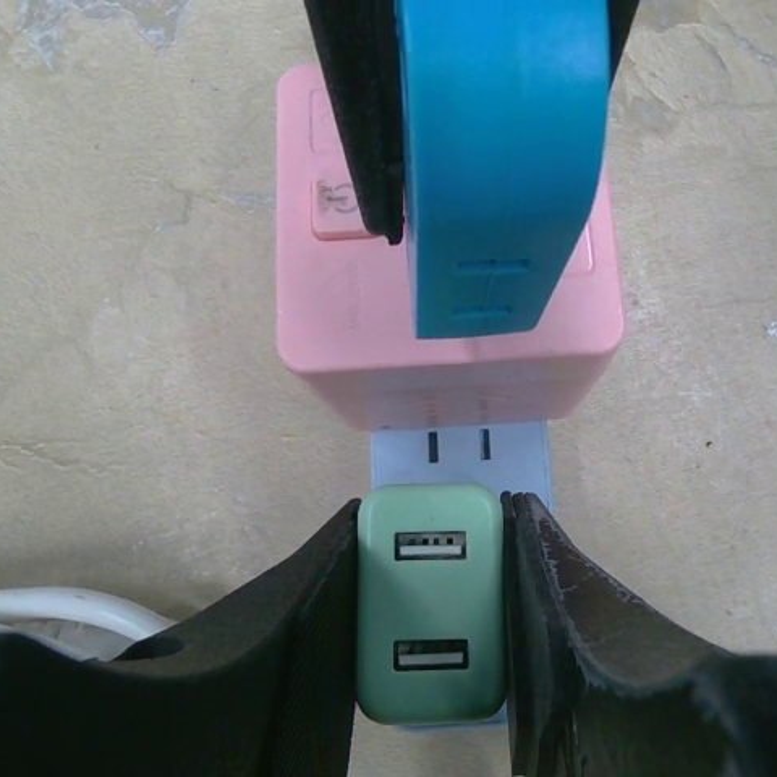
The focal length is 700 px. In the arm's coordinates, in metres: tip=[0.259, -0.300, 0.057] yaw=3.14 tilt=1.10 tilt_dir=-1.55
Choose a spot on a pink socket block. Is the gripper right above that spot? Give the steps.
Pink socket block: at (400, 381)
Where the gripper would land: (447, 508)
Offset right in the image ~ -0.007 m
Offset up in the image ~ 0.020 m
Image right, in the arm's axes = (cos(yaw), sin(yaw)) = (cos(3.14), sin(3.14)) = (-1.000, 0.002)
Image up, in the arm's axes = (-sin(yaw), cos(yaw)) = (-0.002, -1.000)
Move = offset right * image right + offset up * image up = -0.007 * (-1.000, 0.002) + 0.020 * (-0.002, -1.000) = (0.007, -0.020) m
Goal = tip + move = (0.259, -0.300) + (0.007, -0.020) = (0.266, -0.320) m
Length of the move = sqrt(0.007**2 + (-0.020)**2) = 0.021 m
Lined up (within 0.02 m)? 0.021 >= 0.02, so no
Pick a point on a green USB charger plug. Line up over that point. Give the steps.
Green USB charger plug: at (429, 640)
Where the gripper would land: (447, 508)
Offset right in the image ~ -0.001 m
Offset up in the image ~ -0.024 m
Image right, in the arm's axes = (cos(yaw), sin(yaw)) = (cos(3.14), sin(3.14)) = (-1.000, 0.002)
Image up, in the arm's axes = (-sin(yaw), cos(yaw)) = (-0.002, -1.000)
Move = offset right * image right + offset up * image up = -0.001 * (-1.000, 0.002) + (-0.024) * (-0.002, -1.000) = (0.001, 0.024) m
Goal = tip + move = (0.259, -0.300) + (0.001, 0.024) = (0.260, -0.276) m
Length of the move = sqrt(0.001**2 + 0.024**2) = 0.024 m
Already lined up (within 0.02 m)? 0.024 >= 0.02, so no
